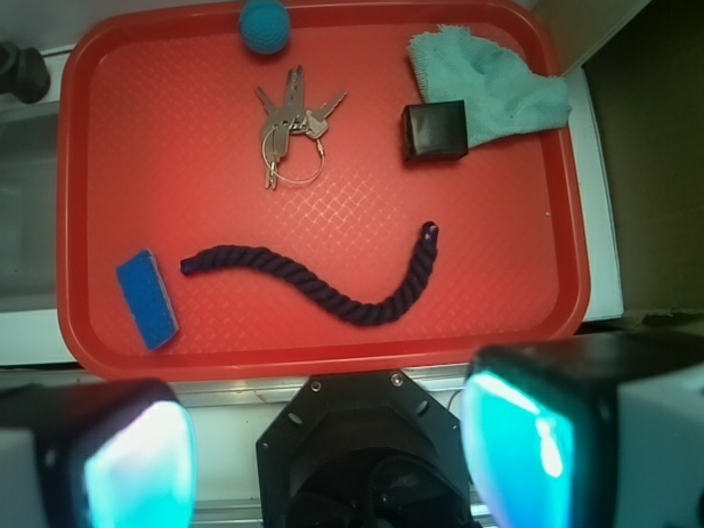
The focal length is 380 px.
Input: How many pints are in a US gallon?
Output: Eight pints
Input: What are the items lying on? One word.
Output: Tray
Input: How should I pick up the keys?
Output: Grip the ring or a key firmly and lift slowly so the loose keys don't snag.
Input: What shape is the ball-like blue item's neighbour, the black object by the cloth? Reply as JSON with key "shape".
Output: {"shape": "cube"}
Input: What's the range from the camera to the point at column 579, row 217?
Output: Approximately 29.5 cm
